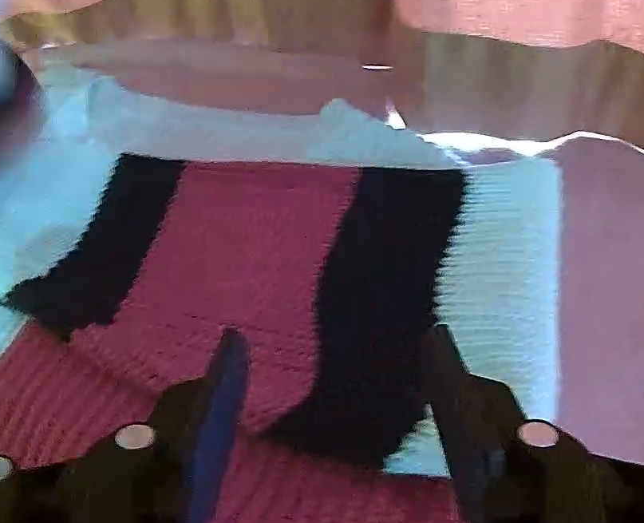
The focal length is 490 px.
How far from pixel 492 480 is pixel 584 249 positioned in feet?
0.678

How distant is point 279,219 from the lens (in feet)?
0.795

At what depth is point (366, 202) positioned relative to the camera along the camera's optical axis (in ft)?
0.789

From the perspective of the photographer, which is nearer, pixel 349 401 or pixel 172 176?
pixel 349 401

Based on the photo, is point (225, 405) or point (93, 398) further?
point (93, 398)

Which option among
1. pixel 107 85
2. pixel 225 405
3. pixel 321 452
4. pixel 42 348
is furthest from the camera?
pixel 107 85

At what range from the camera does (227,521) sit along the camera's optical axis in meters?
0.155

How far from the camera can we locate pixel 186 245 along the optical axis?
0.784 feet

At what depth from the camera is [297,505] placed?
0.158 meters

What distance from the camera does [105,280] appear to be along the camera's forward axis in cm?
23.1

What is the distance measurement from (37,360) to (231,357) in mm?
148

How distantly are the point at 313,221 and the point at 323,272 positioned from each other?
0.031 meters

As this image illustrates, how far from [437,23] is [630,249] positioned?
6.72 inches

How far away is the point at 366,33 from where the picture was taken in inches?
13.34

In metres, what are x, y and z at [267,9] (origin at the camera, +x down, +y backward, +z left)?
(-0.190, -0.338, 0.042)

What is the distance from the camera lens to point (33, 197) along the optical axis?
0.909ft

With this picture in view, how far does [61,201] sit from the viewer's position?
0.272 meters

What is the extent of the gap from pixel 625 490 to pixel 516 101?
0.861 feet

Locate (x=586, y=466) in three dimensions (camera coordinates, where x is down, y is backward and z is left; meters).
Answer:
(0.035, -0.069, -0.044)

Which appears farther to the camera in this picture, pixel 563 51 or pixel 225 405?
pixel 563 51

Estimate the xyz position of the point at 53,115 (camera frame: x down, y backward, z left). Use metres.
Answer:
(-0.110, -0.333, 0.212)

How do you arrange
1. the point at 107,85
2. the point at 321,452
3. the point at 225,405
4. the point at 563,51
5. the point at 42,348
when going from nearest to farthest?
the point at 225,405, the point at 321,452, the point at 42,348, the point at 563,51, the point at 107,85

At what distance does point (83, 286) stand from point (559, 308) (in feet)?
0.775
